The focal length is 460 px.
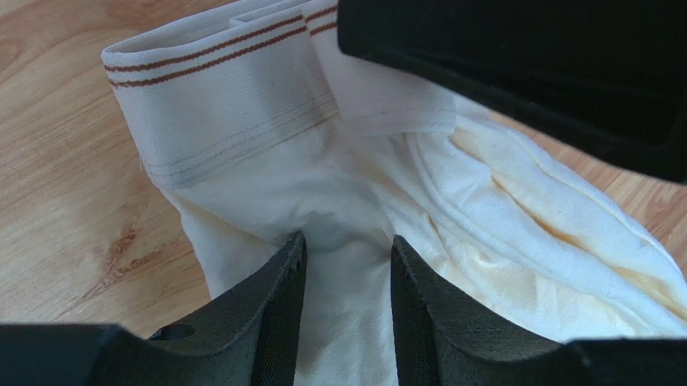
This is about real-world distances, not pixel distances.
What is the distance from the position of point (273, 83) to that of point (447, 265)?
9.4 centimetres

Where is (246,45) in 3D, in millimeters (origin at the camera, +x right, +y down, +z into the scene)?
(-30, -45, 140)

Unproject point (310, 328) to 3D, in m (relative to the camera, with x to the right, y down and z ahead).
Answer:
(-0.011, 0.046, 0.156)

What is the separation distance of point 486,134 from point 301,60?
82mm

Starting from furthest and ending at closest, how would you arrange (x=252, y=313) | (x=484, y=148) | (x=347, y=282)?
(x=484, y=148)
(x=347, y=282)
(x=252, y=313)

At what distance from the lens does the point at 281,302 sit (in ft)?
0.307

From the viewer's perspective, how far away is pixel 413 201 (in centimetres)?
16.7

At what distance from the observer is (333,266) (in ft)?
0.520

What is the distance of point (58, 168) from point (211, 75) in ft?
0.159

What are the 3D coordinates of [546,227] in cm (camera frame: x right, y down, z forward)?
(8.8, 1.5, 19.9)

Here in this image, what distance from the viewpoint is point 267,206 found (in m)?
0.143

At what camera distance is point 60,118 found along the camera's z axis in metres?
0.126

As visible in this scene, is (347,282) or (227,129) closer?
(227,129)

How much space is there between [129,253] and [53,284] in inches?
0.80

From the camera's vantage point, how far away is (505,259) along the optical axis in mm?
189

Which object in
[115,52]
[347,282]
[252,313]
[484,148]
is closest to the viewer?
[252,313]

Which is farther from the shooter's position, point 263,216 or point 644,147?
point 263,216

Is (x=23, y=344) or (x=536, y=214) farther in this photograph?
(x=536, y=214)

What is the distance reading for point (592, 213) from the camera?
0.206 meters

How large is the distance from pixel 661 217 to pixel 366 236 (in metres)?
0.174

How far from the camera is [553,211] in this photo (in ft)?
0.648

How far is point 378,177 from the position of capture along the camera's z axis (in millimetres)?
158

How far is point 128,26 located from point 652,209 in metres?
0.248
